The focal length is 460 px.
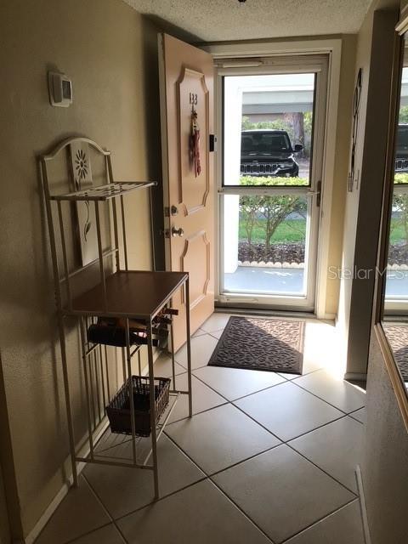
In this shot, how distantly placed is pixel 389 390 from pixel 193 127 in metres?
2.19

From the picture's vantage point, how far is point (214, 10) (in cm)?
252

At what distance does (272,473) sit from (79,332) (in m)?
1.04

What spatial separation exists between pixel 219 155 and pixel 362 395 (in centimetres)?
210

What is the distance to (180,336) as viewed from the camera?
3.13 meters

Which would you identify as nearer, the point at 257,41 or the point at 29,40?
the point at 29,40

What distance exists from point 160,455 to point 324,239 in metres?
2.09

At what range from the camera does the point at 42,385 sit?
173 centimetres

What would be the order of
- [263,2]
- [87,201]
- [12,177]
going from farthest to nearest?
[263,2] → [87,201] → [12,177]

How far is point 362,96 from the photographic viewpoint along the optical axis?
102 inches

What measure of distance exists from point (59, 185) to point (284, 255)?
2466 mm

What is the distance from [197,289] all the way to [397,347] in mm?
2050

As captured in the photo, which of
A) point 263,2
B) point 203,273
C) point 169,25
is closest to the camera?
point 263,2

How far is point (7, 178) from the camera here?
147 cm

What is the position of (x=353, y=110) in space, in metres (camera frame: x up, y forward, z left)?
(1.07, 3.06, -0.99)

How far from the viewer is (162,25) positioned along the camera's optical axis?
112 inches

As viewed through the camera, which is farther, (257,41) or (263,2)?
(257,41)

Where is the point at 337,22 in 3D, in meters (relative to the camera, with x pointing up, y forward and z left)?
(1.52, 2.82, -0.82)

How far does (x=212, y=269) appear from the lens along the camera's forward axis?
3691 millimetres

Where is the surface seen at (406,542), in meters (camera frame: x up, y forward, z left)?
(-0.66, 1.13, -0.50)

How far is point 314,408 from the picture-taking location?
2.49 metres

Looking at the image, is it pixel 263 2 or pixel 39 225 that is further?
pixel 263 2

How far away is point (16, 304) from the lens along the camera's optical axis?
1.55 metres
